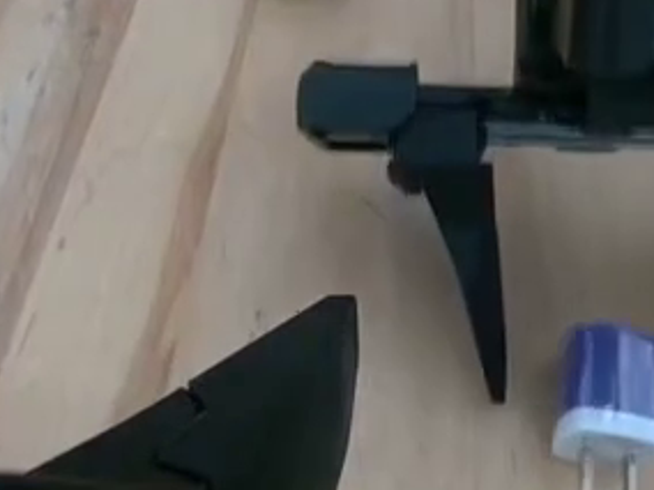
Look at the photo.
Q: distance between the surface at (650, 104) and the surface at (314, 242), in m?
0.121
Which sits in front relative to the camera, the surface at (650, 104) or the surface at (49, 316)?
surface at (650, 104)
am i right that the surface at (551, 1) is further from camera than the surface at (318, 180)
no
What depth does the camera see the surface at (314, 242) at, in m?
0.260
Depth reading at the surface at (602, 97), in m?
0.192
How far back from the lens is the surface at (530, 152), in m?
0.280
